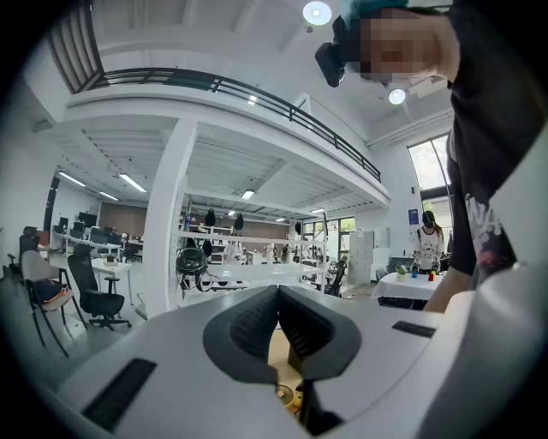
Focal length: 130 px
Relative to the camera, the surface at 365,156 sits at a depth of 3.63m.
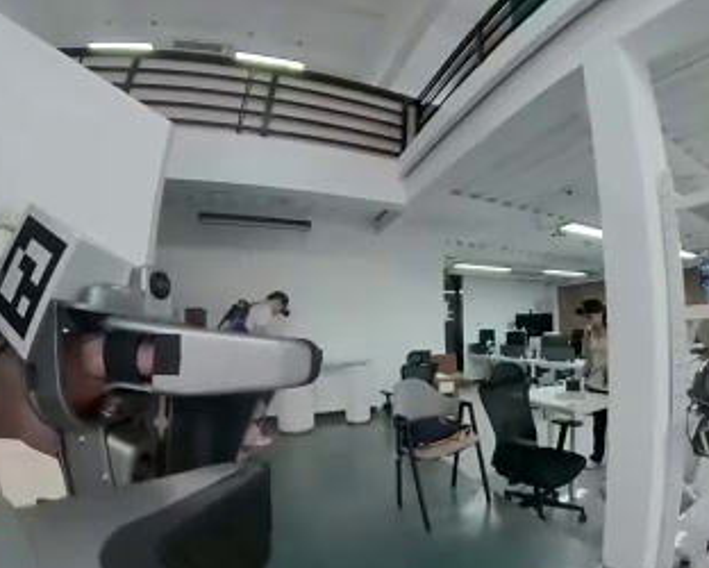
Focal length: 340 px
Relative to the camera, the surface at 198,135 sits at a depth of 3.13m.
